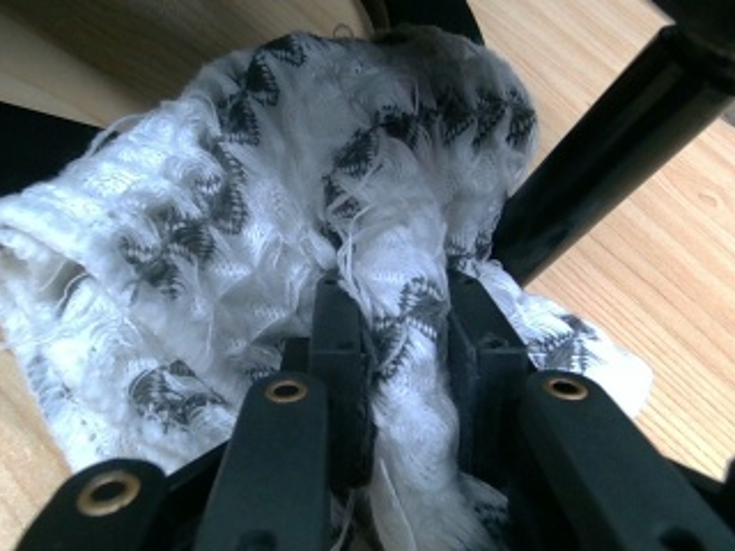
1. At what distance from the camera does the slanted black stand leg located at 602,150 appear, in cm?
9.9 centimetres
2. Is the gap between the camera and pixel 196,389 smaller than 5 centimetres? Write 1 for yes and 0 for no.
0
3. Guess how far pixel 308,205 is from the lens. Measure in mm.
93 millimetres
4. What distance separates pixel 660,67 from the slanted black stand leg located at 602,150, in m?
0.017 metres
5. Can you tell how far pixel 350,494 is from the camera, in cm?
7.6 centimetres
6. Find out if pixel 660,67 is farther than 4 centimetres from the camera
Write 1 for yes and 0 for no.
1
